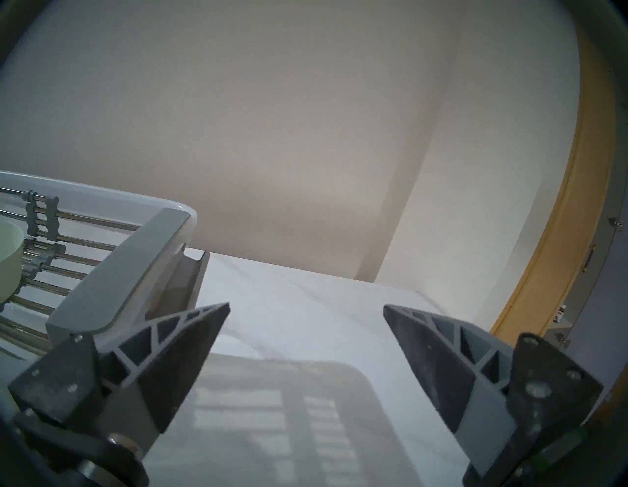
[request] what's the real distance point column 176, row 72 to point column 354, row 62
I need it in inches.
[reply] 25.1
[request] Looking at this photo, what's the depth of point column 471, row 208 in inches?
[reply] 29.5
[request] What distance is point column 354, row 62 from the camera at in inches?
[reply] 32.1
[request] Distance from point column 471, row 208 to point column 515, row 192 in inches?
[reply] 6.1
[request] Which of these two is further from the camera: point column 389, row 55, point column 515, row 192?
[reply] point column 389, row 55
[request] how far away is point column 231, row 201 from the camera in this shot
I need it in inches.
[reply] 36.5
